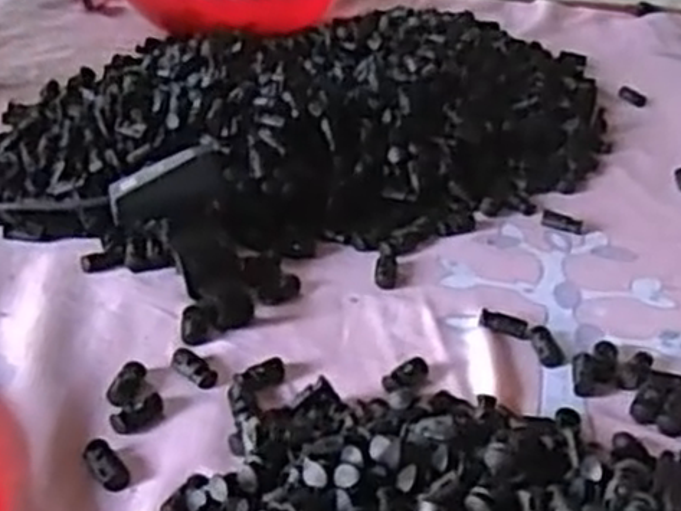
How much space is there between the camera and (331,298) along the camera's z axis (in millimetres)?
604

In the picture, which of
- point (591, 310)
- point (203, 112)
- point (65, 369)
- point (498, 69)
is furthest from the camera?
point (498, 69)

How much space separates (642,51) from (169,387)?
66.2 centimetres

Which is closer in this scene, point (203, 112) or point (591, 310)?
point (591, 310)

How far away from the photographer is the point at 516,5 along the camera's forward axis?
1068 millimetres

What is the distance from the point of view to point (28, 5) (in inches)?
39.94

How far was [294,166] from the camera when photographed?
668 millimetres

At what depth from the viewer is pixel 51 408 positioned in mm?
494

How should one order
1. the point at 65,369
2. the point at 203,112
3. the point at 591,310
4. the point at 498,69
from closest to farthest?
1. the point at 65,369
2. the point at 591,310
3. the point at 203,112
4. the point at 498,69

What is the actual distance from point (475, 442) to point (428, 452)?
2.2cm

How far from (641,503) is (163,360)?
25.0 cm

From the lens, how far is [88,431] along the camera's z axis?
1.592 feet

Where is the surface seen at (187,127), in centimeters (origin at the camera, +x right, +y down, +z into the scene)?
(-10.3, -8.7, 67.8)

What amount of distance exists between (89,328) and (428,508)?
237mm

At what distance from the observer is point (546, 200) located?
2.381 ft

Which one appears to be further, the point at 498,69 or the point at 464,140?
the point at 498,69

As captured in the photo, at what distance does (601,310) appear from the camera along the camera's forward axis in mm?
616

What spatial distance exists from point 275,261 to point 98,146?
0.487ft

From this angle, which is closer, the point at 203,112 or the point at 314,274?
the point at 314,274

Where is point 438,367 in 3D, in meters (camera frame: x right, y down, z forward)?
(0.052, 0.060, 0.557)

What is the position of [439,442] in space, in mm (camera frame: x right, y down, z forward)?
(42, 80, 444)

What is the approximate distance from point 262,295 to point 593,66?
0.500m

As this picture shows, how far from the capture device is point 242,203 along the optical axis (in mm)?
657
